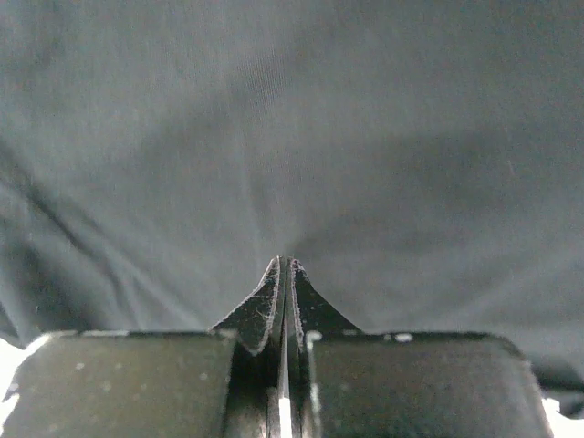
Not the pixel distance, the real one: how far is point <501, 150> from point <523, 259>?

approx 6.1 centimeters

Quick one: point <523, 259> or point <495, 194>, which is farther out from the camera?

It would be point <523, 259>.

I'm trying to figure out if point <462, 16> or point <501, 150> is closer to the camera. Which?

The nearer one is point <462, 16>.

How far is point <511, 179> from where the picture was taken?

I'd estimate 12.8 centimeters.

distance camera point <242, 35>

Estimated at 10.5 centimeters.

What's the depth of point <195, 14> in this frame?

Its depth is about 10.3 centimeters.

